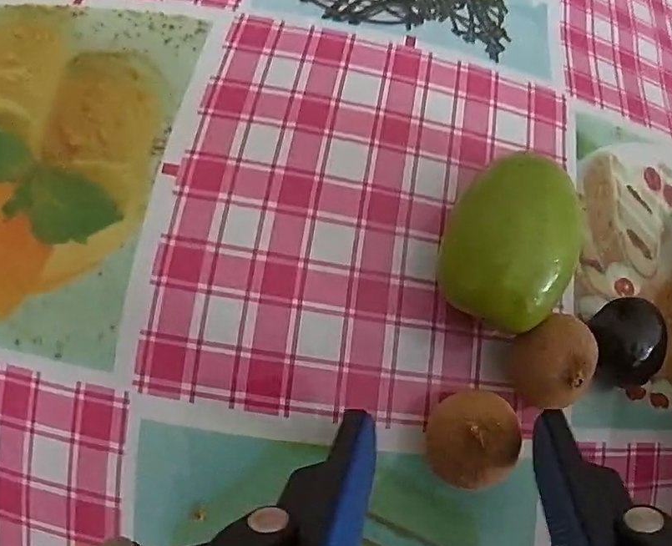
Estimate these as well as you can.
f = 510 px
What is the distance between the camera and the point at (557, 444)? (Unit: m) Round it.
around 0.09 meters
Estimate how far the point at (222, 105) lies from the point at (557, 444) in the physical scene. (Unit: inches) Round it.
around 5 inches
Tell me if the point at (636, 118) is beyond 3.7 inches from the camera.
yes
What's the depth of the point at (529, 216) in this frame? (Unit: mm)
around 121 millimeters
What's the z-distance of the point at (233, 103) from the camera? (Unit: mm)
around 151 millimeters
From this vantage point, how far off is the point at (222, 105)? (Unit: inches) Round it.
around 6 inches
